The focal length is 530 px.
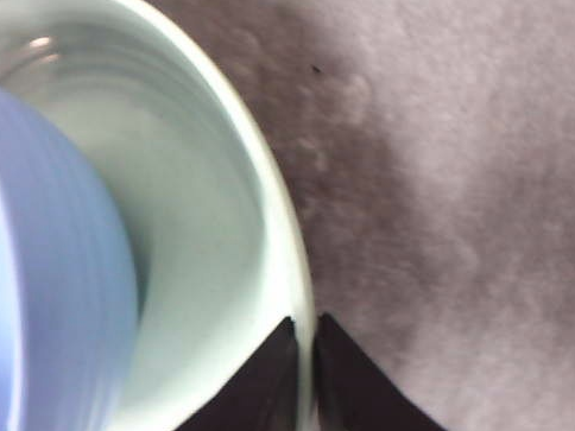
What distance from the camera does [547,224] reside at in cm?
12.8

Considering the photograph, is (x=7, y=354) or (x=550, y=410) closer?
(x=550, y=410)

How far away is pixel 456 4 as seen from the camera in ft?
0.451

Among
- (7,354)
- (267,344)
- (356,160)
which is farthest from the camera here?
(7,354)

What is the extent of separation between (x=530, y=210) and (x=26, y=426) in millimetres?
118

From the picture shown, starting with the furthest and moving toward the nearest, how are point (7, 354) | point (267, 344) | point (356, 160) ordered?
1. point (7, 354)
2. point (356, 160)
3. point (267, 344)

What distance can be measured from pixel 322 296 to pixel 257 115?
5.8cm

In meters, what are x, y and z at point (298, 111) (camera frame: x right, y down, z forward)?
(0.003, -0.031, 0.158)

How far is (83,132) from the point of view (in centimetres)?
17.6

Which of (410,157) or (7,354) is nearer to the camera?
(410,157)

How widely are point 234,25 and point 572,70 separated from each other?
0.321ft

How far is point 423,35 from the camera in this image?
5.56 inches

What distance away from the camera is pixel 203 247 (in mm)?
157

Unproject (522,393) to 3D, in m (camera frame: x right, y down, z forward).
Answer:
(0.057, 0.043, 0.130)

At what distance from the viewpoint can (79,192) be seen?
128 millimetres

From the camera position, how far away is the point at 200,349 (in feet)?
0.516

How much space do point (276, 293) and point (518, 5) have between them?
0.096 meters

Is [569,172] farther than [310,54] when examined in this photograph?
No

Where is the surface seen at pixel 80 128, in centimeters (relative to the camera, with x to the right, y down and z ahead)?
(-6.7, -2.8, 17.6)

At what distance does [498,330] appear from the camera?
0.133 m

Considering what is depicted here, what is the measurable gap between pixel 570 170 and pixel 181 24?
0.415 ft

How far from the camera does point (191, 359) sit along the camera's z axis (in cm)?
15.9

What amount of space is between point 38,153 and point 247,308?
0.216 feet
